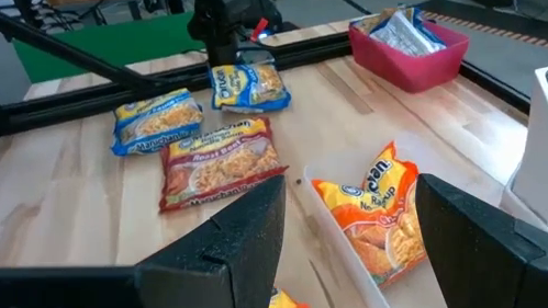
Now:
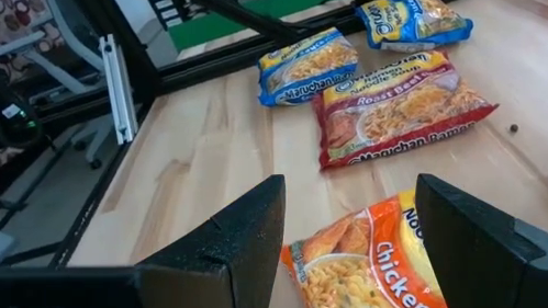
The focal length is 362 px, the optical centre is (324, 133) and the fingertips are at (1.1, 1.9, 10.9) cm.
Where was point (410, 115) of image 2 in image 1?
[228, 172]
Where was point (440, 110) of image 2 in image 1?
[250, 168]
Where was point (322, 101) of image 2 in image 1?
[168, 153]
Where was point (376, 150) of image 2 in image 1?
[202, 197]
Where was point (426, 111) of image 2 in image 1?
[240, 169]
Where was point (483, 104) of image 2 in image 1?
[277, 166]
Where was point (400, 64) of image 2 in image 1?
[230, 128]
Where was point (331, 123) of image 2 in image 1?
[171, 174]
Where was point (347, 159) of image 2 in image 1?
[180, 204]
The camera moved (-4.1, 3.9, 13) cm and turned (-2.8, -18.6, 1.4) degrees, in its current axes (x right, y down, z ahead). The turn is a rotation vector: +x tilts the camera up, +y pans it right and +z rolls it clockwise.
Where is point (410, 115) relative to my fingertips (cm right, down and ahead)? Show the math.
Same point in image 1: (228, 172)
Lens distortion: small
Without the rotation = (228, 172) rotated by (2.8, 18.6, -1.4) degrees = (349, 154)
Disparity in x = 349 − 410 = -61 px
Pixels from centre = 349 − 324 = 25 px
Depth = (focal length × move right − pixels from centre × move ahead) ÷ disparity = (362 × (-4.1) − 25 × 13) ÷ (-61) = (-1484.2 − 325) ÷ (-61) = -1809.2 ÷ (-61) = 29.7 cm
Right of the camera = (x − centre x) × depth ÷ focal length = (410 − 324) × 29.7 ÷ 362 = 7.1 cm
Down from the camera = (y − centre y) × depth ÷ focal length = (115 − 133) × 29.7 ÷ 362 = -1.5 cm
From the fingertips = (right, down, depth) − fingertips = (7.1, -1.5, 29.7) − (1.1, 1.9, 10.9) = (6.0, -3.4, 18.8) cm
Between the fingers? no
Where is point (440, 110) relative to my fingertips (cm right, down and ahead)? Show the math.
Same point in image 1: (250, 168)
Lens distortion: small
Without the rotation = (250, 168) rotated by (2.8, 18.6, -1.4) degrees = (369, 150)
Disparity in x = 369 − 440 = -71 px
Pixels from centre = 369 − 324 = 45 px
Depth = (focal length × move right − pixels from centre × move ahead) ÷ disparity = (362 × (-4.1) − 45 × 13) ÷ (-71) = (-1484.2 − 585) ÷ (-71) = -2069.2 ÷ (-71) = 29.1 cm
Right of the camera = (x − centre x) × depth ÷ focal length = (440 − 324) × 29.1 ÷ 362 = 9.3 cm
Down from the camera = (y − centre y) × depth ÷ focal length = (110 − 133) × 29.1 ÷ 362 = -1.8 cm
From the fingertips = (right, down, depth) − fingertips = (9.3, -1.8, 29.1) − (1.1, 1.9, 10.9) = (8.2, -3.7, 18.2) cm
Between the fingers? no
